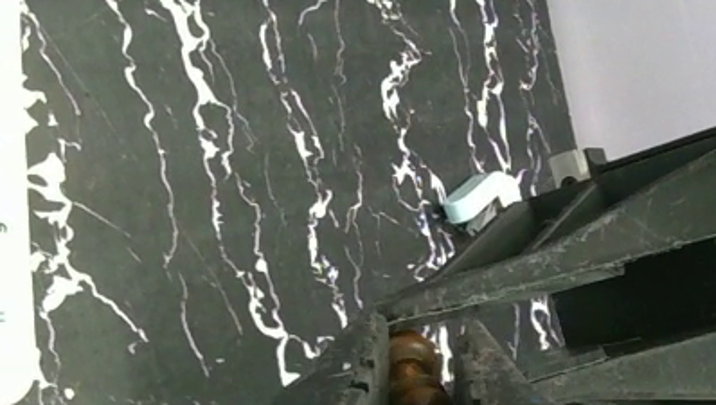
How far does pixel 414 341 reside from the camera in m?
0.143

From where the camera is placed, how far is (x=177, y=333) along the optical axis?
1.287 feet

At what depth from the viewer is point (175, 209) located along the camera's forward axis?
403mm

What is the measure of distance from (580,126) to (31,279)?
535 millimetres

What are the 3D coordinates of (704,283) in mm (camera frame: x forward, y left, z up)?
(182, -85, -20)

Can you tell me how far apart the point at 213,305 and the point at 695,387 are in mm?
295

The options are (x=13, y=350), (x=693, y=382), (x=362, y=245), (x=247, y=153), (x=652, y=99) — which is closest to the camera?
(x=693, y=382)

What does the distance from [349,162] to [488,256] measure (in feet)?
1.010

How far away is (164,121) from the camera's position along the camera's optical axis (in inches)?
16.01

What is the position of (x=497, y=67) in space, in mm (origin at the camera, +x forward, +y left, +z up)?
(634, -115, 110)

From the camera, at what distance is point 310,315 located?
1.493 ft

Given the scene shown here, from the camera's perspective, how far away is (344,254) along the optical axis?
48.2cm

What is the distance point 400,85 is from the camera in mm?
544

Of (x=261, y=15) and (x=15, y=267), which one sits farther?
(x=261, y=15)

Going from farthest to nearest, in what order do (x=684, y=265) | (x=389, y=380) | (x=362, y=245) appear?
(x=362, y=245) → (x=684, y=265) → (x=389, y=380)

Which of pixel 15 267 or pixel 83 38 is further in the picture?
pixel 83 38

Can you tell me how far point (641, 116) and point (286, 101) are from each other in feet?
1.230

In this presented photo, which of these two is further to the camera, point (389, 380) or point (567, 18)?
point (567, 18)

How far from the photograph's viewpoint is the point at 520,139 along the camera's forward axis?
0.647 m

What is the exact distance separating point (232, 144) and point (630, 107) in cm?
41.7

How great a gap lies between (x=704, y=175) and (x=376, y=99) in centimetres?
37.7

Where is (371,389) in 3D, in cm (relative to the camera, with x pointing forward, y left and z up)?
(10.8, -0.2, -2.6)

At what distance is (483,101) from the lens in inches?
24.12
